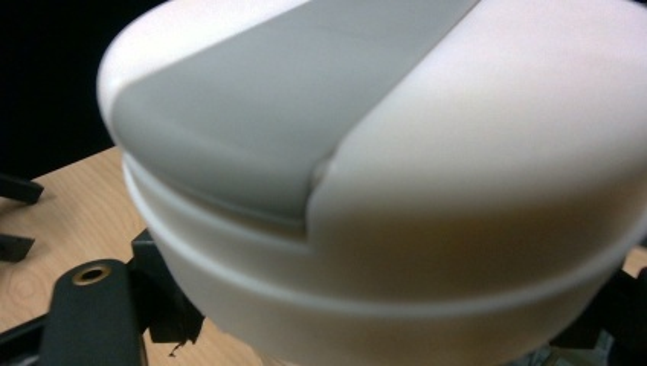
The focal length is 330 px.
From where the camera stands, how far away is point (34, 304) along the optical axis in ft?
0.865

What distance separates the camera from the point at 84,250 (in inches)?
12.11

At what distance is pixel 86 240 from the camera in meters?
0.318

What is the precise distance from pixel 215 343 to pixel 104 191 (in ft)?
0.839

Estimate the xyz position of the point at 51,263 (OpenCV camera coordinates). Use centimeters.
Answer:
(-24.6, 7.3, 29.8)

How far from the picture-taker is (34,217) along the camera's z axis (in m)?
0.349

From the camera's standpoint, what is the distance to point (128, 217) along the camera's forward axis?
0.342m

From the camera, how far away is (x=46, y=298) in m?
0.268

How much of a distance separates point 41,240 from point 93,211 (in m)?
0.050

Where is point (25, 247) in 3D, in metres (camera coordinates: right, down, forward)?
(-0.266, 0.058, 0.295)

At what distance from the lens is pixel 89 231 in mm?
328

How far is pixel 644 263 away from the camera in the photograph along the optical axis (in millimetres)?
269

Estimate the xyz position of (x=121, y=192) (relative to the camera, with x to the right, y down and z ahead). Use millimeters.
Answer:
(-231, 12, 378)

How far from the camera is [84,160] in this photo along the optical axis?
1.432 feet
